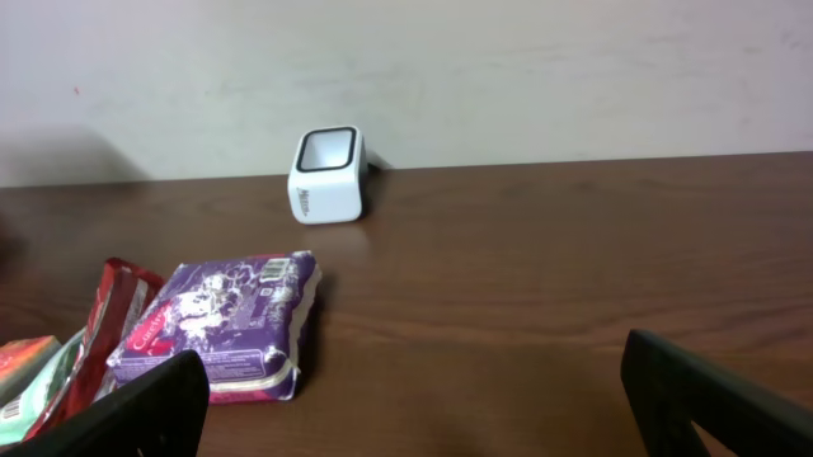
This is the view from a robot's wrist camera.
How far is the purple pack displaced sideways from the gripper fingers (millimetres)?
Left by 129mm.

The purple pack — how far ahead of the fingertips along the approach axis (millimetres)?
~173mm.

